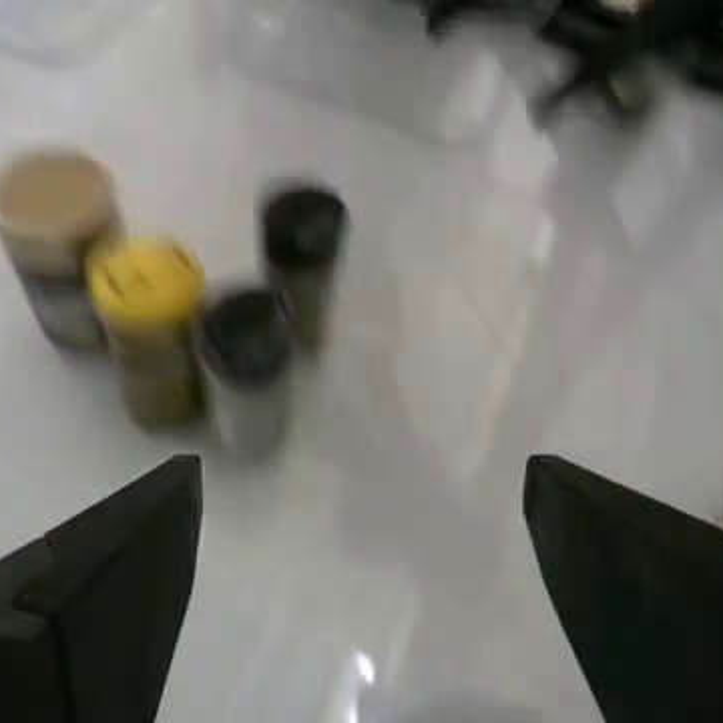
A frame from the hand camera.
Q: The yellow lid near (147,274) — how wide is it in reality?
[A] 0.048 metres
[B] 0.025 metres
[C] 0.175 metres
[D] 0.092 metres
A: [A] 0.048 metres
